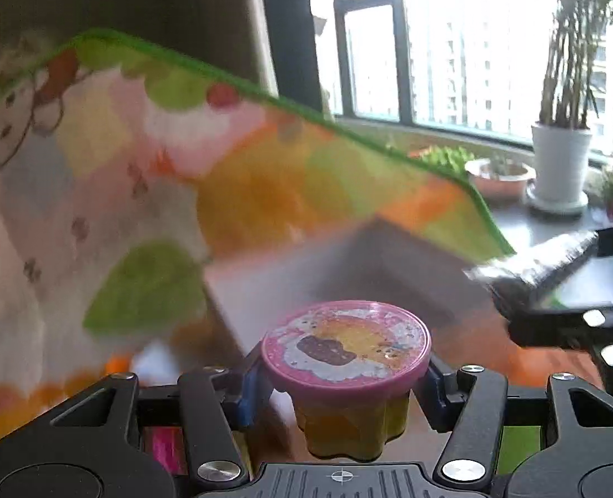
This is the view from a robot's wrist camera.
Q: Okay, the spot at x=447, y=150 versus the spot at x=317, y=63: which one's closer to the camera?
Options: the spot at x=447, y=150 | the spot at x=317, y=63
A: the spot at x=317, y=63
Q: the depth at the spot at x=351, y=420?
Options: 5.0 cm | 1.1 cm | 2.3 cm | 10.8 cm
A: 10.8 cm
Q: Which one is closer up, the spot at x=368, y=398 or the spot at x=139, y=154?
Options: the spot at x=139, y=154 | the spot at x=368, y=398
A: the spot at x=368, y=398
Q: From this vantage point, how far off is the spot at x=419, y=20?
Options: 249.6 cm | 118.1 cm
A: 249.6 cm
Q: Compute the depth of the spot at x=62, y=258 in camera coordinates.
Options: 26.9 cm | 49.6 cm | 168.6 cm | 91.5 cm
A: 49.6 cm
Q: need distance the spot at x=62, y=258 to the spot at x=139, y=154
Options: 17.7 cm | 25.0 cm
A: 17.7 cm
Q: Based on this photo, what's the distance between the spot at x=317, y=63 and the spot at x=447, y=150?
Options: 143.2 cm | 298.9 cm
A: 143.2 cm
